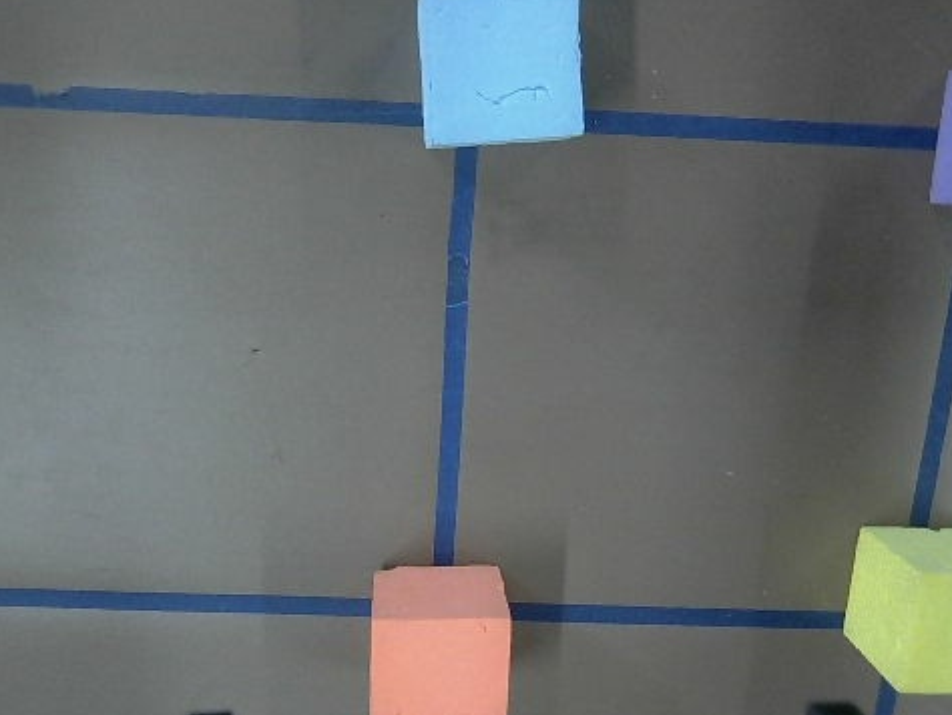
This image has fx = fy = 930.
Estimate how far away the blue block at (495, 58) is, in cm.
35.5
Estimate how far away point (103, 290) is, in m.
0.430
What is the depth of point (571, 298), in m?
0.437
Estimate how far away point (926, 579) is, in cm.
41.3
